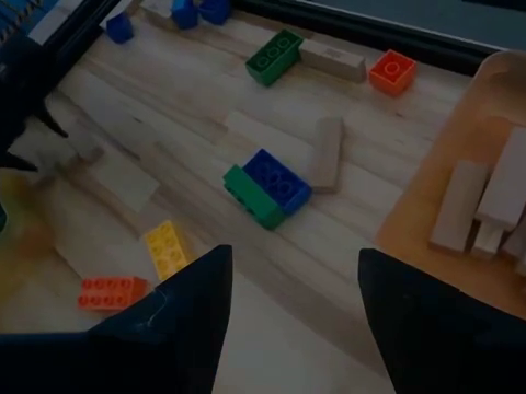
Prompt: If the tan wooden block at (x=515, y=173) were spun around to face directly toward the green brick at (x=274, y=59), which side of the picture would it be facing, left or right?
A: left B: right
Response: A

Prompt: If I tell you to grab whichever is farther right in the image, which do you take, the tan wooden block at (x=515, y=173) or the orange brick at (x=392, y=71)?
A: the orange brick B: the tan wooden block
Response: B

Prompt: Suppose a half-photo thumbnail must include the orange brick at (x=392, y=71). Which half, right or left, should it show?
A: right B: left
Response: A

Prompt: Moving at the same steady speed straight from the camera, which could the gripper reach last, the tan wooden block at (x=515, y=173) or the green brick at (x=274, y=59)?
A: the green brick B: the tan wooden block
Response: A

